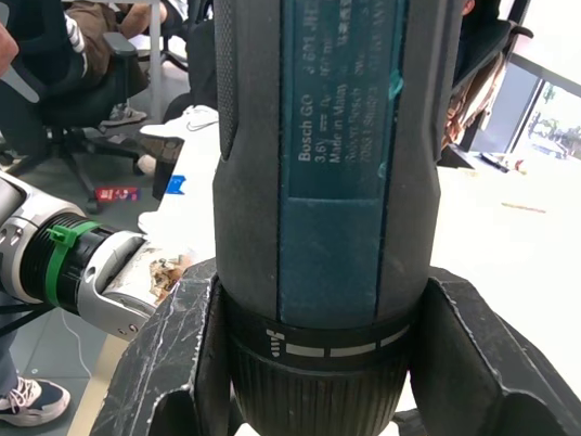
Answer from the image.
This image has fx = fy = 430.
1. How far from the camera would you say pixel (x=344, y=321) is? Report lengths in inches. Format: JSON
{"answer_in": 2.6}
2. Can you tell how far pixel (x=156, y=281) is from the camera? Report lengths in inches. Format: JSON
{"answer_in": 8.8}
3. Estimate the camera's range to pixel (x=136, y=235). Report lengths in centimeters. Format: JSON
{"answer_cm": 24.4}
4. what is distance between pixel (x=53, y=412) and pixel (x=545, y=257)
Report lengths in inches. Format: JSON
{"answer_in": 40.7}
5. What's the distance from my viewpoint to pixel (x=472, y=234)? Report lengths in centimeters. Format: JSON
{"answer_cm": 47.0}
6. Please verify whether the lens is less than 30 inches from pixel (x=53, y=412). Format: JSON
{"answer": false}
